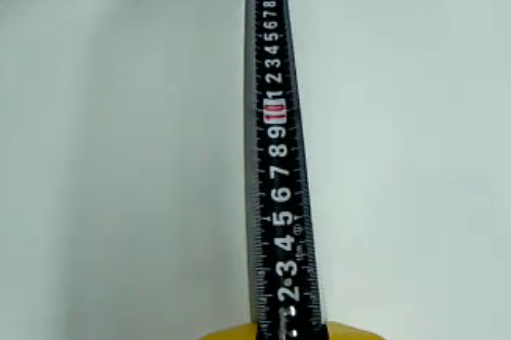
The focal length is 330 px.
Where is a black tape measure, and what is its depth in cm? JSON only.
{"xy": [281, 237], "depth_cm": 12.4}
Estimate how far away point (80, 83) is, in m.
0.168
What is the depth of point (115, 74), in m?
0.171
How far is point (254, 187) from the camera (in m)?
0.133
